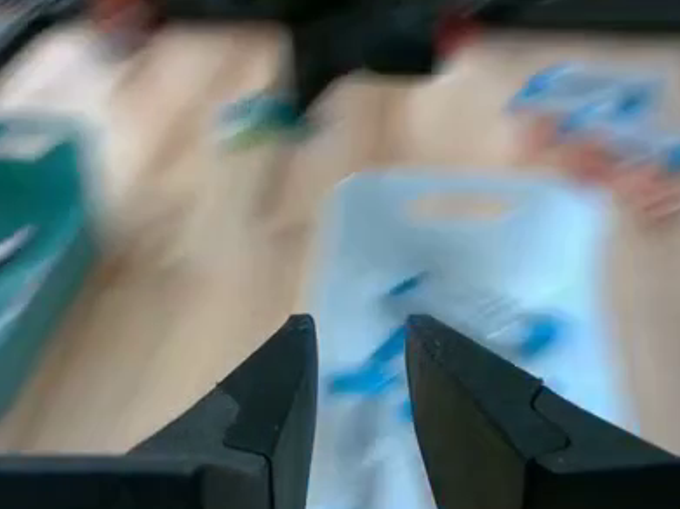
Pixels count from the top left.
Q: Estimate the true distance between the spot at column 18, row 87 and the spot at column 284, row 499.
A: around 59.6 cm
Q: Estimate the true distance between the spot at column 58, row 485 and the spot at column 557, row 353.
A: around 31.1 cm
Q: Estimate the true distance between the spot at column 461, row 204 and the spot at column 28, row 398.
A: around 27.4 cm
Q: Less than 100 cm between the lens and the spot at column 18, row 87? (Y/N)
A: Y
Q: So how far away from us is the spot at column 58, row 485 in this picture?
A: around 3.4 cm
